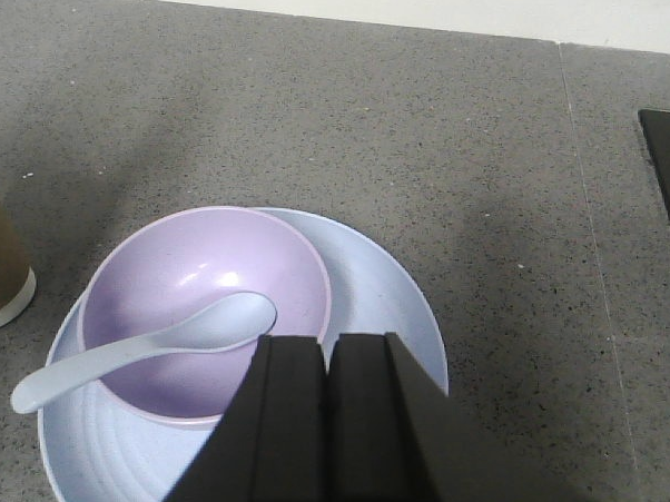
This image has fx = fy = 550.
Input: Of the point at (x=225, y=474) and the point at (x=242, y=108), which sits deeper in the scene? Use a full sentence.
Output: Of the pair the point at (x=225, y=474) and the point at (x=242, y=108), the one farther out is the point at (x=242, y=108).
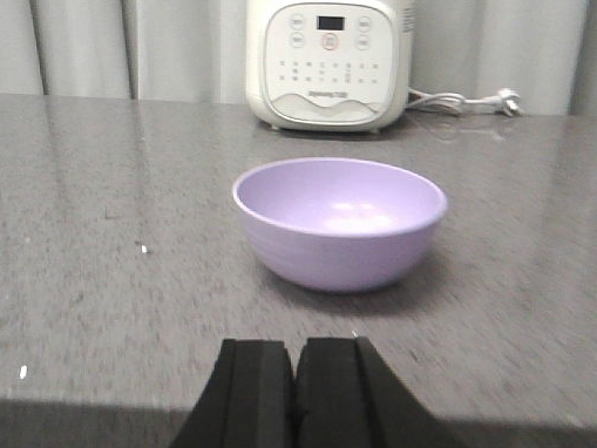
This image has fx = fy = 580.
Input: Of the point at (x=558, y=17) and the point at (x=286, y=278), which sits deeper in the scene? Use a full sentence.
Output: Of the pair the point at (x=558, y=17) and the point at (x=286, y=278), the one farther out is the point at (x=558, y=17).
